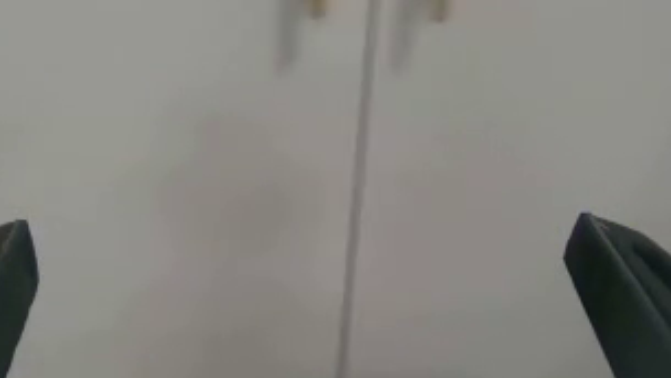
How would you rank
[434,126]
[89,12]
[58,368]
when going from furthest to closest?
[58,368] → [434,126] → [89,12]

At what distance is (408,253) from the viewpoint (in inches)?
25.10

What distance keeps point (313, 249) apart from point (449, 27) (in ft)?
0.701

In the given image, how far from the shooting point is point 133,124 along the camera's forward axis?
54.7 centimetres

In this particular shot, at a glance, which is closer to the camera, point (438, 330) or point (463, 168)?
point (463, 168)

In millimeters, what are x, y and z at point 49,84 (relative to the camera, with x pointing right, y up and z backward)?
(-213, 78, -523)

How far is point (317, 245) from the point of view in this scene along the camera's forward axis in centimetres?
62.3

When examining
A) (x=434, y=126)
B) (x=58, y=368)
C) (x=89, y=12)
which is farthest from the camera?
(x=58, y=368)

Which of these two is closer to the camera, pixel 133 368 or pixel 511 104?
pixel 511 104

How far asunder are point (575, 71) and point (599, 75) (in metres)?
0.019

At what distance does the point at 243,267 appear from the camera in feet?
2.068

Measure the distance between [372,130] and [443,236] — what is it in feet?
0.403

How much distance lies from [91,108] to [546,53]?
0.335 meters

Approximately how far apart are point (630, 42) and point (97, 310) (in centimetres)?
48.7

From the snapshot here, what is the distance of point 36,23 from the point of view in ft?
1.637

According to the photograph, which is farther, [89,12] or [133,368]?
[133,368]

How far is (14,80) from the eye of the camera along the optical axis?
20.41 inches

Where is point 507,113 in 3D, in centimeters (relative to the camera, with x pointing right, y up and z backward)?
(12.6, 5.5, -57.1)

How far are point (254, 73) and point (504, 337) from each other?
359mm

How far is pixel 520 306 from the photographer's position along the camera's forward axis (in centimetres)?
68.2

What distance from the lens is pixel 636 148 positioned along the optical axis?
0.598 meters

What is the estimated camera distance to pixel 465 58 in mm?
543

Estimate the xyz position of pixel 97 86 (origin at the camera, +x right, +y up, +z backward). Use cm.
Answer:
(-17.8, 7.6, -52.8)
